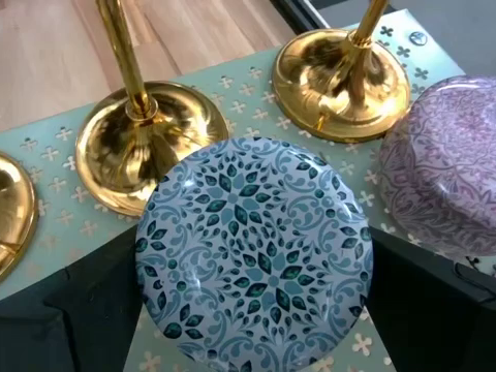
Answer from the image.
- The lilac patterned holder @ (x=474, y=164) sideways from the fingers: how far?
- 6.7 centimetres right
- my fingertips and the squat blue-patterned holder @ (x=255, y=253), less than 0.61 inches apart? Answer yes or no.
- No
